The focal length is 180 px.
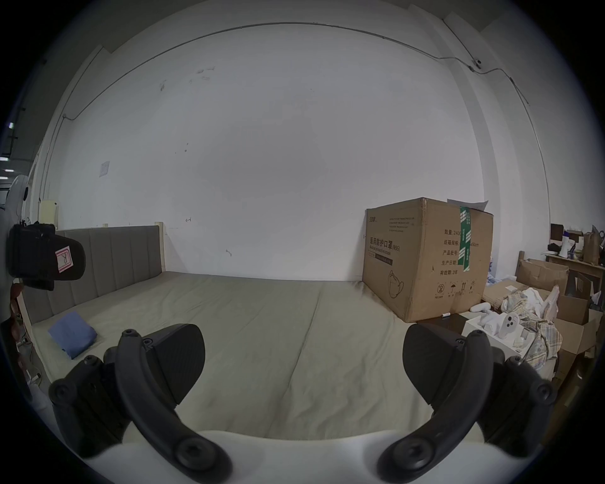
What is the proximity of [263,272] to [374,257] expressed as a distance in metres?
0.723

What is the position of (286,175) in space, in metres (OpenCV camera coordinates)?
(-0.106, -0.440, 1.125)

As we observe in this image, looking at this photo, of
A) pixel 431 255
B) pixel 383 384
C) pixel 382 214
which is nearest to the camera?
pixel 383 384

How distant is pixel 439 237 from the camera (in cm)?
56.3

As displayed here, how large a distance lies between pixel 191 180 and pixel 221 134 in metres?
0.403

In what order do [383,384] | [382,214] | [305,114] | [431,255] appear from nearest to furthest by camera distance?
[383,384]
[431,255]
[382,214]
[305,114]

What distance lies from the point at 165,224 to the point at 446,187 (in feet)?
7.635

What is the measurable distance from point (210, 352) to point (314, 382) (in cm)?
29.2

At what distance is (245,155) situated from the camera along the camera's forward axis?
1.101 m

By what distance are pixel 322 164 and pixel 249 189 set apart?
51.6 centimetres

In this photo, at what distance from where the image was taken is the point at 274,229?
1.155m

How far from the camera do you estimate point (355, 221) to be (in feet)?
3.837

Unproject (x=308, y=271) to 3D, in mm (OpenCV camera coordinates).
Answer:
(43, 195, 1187)

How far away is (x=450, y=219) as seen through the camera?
556 mm

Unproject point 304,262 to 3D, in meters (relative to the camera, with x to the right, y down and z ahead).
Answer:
(0.017, 0.133, 1.181)

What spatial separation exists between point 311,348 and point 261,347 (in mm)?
147

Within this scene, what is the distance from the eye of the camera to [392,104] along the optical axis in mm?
1083

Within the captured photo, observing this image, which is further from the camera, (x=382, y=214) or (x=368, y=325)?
(x=382, y=214)

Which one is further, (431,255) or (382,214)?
(382,214)

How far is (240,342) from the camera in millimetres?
472

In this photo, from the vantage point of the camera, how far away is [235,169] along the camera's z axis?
1107 mm

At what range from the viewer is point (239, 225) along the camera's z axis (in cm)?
114.4

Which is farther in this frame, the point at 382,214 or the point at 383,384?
the point at 382,214
